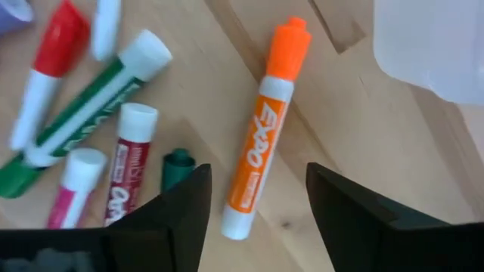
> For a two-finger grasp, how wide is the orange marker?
1.6 cm
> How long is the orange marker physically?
12.4 cm
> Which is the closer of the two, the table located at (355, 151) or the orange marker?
The orange marker
